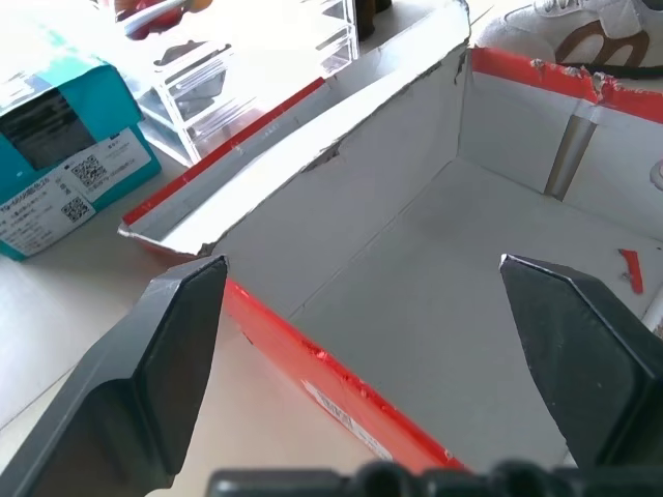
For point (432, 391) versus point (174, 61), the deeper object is point (174, 61).
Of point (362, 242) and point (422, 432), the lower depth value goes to point (422, 432).
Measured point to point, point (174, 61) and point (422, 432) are 28 cm apart.
